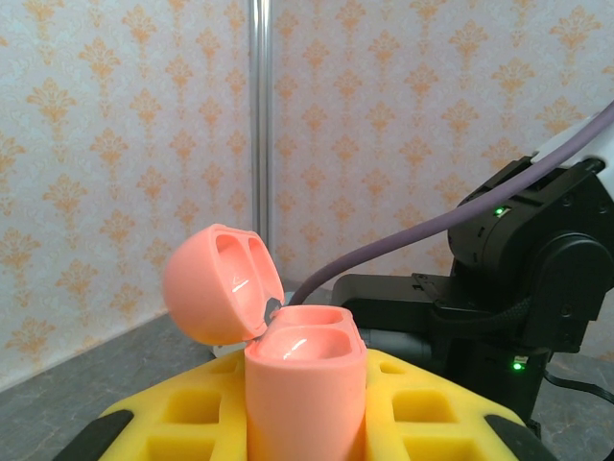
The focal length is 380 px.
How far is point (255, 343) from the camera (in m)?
0.069
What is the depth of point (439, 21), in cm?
62.5
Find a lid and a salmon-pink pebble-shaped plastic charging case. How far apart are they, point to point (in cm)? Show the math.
Lid: pixel (221, 280), depth ≈ 5.9 cm
Salmon-pink pebble-shaped plastic charging case: pixel (305, 362), depth ≈ 5.7 cm
Difference in the image plane ≈ 1.8 cm
Depth difference = 5.9 - 5.7 = 0.2 cm
Straight-line distance = √(difference in the image plane² + depth difference²) = √(1.8² + 0.2²) = 1.8 cm
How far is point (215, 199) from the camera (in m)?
0.774
